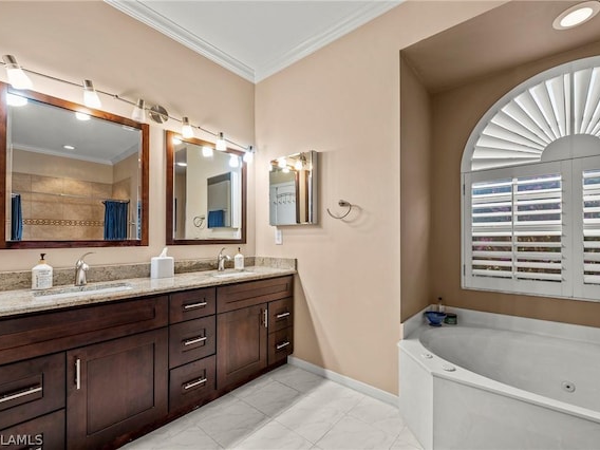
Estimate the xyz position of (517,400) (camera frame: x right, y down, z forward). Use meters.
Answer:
(1.00, 0.81, 1.29)

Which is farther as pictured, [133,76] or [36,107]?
[133,76]

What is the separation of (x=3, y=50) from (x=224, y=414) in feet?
8.33

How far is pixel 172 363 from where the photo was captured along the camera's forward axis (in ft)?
5.85

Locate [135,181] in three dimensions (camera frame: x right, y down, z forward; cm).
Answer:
(-122, -33, 216)

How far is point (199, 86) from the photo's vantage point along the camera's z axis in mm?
2552

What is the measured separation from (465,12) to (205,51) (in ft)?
6.70

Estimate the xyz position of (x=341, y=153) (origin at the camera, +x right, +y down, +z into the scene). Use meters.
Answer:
(0.34, -0.58, 2.31)

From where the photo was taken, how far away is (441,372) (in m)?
1.52

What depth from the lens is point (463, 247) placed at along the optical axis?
91.7 inches

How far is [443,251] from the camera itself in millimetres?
2445

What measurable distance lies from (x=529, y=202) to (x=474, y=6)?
134 cm

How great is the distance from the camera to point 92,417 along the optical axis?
1.46 m

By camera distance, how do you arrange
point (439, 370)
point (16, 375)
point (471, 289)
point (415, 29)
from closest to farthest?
point (16, 375)
point (439, 370)
point (415, 29)
point (471, 289)

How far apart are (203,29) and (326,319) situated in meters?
2.60

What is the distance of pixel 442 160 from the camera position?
2453mm

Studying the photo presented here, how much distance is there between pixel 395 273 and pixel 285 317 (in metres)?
1.10

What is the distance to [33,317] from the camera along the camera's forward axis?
131cm

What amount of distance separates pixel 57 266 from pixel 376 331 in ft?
7.04

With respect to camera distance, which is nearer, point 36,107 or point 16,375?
point 16,375

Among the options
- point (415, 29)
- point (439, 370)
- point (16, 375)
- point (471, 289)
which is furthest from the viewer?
point (471, 289)

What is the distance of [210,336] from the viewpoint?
6.49 feet
